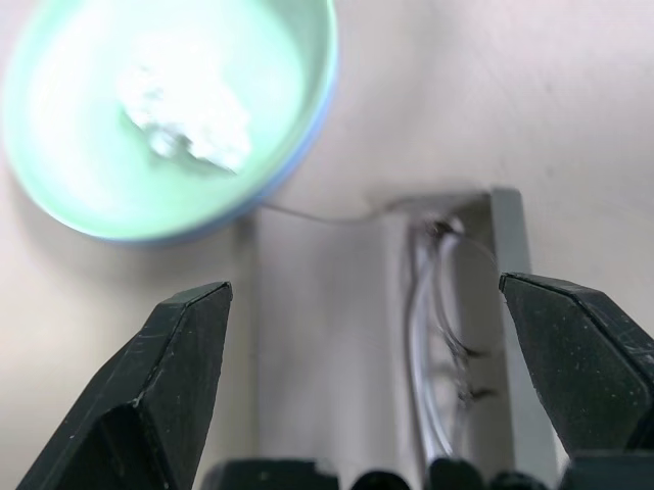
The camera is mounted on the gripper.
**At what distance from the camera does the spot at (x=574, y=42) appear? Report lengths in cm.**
22.0 cm

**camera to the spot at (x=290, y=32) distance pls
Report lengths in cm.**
21.9 cm

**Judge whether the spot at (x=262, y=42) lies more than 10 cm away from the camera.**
yes

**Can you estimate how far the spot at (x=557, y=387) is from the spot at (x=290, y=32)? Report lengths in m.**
0.213 m

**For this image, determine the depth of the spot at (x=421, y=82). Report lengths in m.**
0.229 m

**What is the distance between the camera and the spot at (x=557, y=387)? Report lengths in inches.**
3.2 in

